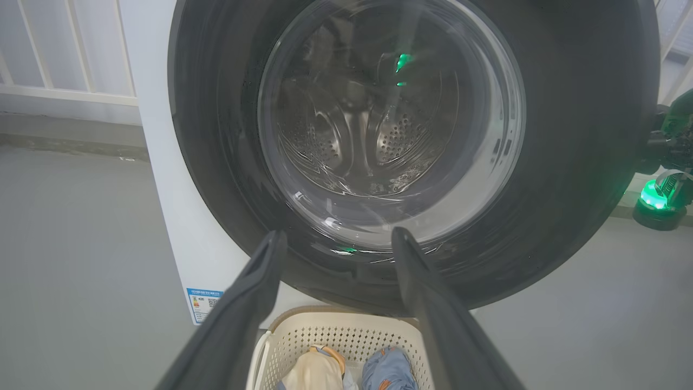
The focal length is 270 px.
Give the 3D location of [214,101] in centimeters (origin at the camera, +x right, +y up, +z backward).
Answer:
(-14.5, 9.7, -29.5)

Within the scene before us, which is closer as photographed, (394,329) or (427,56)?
(427,56)

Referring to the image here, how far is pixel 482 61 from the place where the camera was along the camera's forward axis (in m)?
0.315

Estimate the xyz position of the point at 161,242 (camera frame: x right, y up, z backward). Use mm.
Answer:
(-509, -150, -732)

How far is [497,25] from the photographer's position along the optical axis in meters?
0.275

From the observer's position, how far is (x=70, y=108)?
1125mm

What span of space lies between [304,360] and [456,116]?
46.1 centimetres

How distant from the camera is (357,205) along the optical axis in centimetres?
43.0

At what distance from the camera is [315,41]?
311 mm

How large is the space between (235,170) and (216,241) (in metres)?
0.147

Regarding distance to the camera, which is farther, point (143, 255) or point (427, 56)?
point (143, 255)

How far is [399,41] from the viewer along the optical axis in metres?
0.318

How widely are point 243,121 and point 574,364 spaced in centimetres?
84.4

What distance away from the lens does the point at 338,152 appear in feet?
1.338

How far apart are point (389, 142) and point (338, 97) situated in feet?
0.328

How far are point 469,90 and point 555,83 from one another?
9.3 cm

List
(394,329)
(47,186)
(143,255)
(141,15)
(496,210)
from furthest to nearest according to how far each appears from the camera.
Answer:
(47,186)
(143,255)
(394,329)
(496,210)
(141,15)

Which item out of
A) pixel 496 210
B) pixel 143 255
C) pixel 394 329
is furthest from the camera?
pixel 143 255

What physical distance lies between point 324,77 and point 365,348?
0.486 m

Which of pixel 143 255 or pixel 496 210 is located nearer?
pixel 496 210

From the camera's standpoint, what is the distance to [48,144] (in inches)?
40.31

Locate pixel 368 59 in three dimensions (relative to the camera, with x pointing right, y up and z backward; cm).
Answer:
(3.0, 16.2, -33.4)

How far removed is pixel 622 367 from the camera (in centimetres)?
57.6
